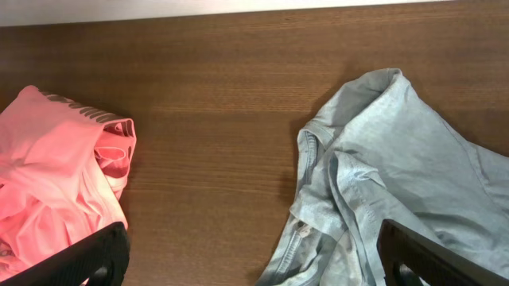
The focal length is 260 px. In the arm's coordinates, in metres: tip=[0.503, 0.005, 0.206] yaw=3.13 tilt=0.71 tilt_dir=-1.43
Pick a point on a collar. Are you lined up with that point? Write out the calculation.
Collar: at (313, 151)
Where the gripper would land if lowered straight down: (277, 216)
Error right in the picture ≈ 0.043 m
Error up in the picture ≈ 0.074 m
Picture right, in the arm's axes = (cos(yaw), sin(yaw)) = (cos(3.13), sin(3.13)) = (-1.000, 0.012)
Picture up, in the arm's axes = (-sin(yaw), cos(yaw)) = (-0.012, -1.000)
Move = error right × picture right + error up × picture up = 0.043 × (-1.000, 0.012) + 0.074 × (-0.012, -1.000) = (-0.044, -0.073) m
New position = tip + move = (0.503, 0.005) + (-0.044, -0.073) = (0.459, -0.068) m
Length of the move = √((-0.044)² + (-0.073)²) = 0.085 m
Lined up (within 0.02 m)? 0.085 ≥ 0.02, so no
